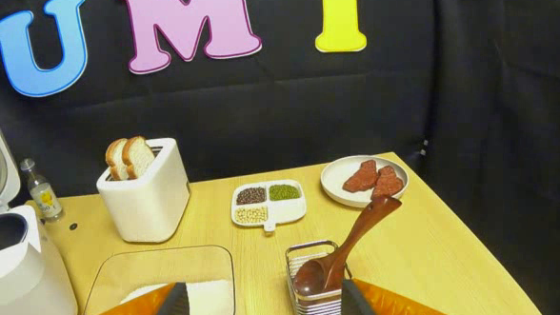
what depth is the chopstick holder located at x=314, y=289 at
Approx. 35.2 centimeters.

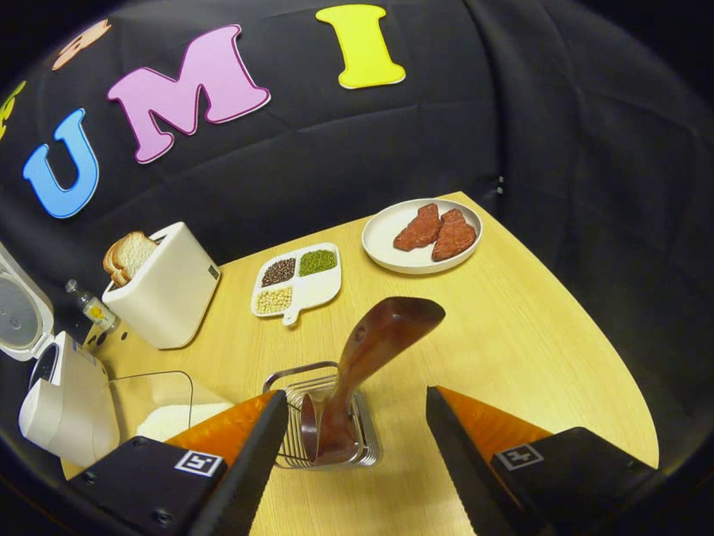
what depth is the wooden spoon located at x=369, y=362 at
Approx. 11.5 centimeters.

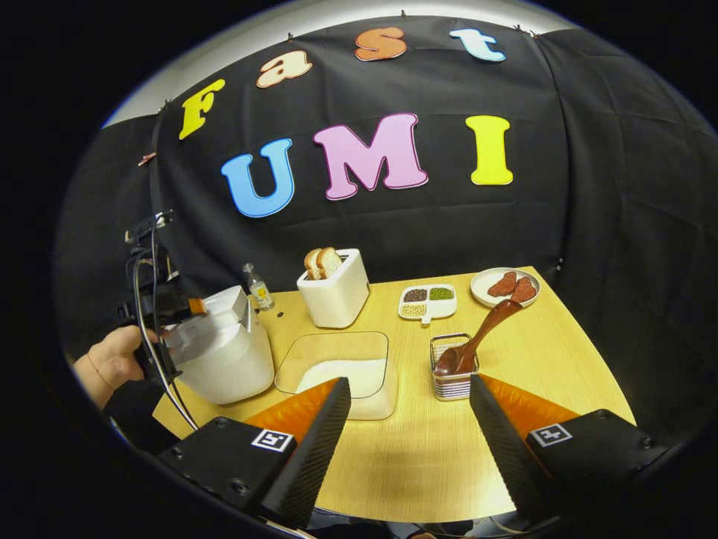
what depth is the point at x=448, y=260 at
Approx. 83.1 centimeters.

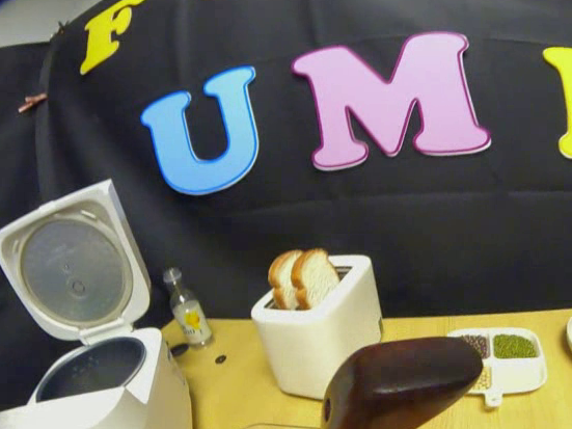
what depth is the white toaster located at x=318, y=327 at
Approx. 36.9 centimeters.

